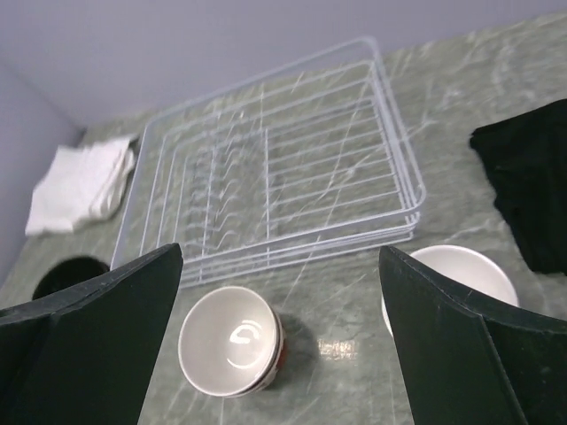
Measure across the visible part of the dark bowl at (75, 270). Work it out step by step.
Actual size: about 9.9 cm
Opposite edges: (38, 284), (100, 261)
Size in pixels = sqrt((100 - 38)^2 + (284 - 261)^2) = 66 px
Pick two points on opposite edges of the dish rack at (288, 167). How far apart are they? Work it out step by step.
Actual size: about 54.2 cm
Opposite edges: (120, 226), (405, 131)
Size in pixels = sqrt((405 - 120)^2 + (226 - 131)^2) = 300 px
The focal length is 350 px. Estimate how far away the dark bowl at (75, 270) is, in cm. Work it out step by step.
Depth = focal length * actual size / size in pixels = 350 * 9.9 / 66 = 52.5 cm
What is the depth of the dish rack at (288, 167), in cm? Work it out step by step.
Depth = focal length * actual size / size in pixels = 350 * 54.2 / 300 = 63.2 cm
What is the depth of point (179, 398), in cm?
45.7
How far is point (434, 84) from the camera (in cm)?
56.7
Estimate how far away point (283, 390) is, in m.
0.414
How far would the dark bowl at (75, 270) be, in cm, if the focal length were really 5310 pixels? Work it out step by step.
Depth = focal length * actual size / size in pixels = 5310 * 9.9 / 66 = 796.5 cm
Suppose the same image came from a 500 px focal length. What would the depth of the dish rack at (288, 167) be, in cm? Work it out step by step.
Depth = focal length * actual size / size in pixels = 500 * 54.2 / 300 = 90.3 cm
